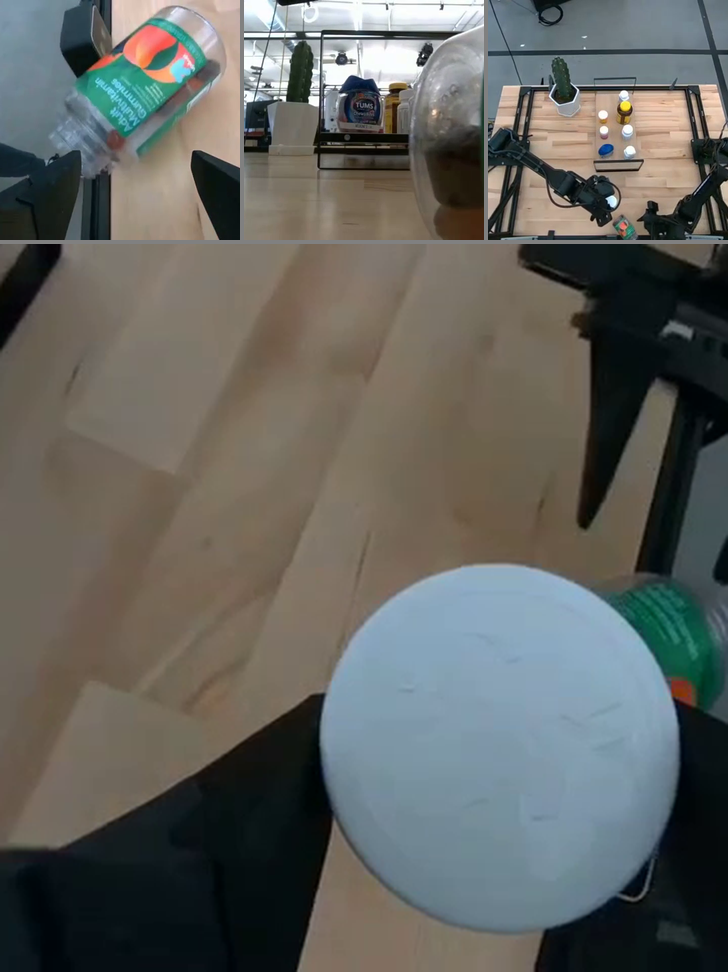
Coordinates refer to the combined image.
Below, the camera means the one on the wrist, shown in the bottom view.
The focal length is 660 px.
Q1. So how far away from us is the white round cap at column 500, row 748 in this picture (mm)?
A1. Approx. 86 millimeters.

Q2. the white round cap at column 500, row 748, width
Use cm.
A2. Approx. 4.8 centimeters.

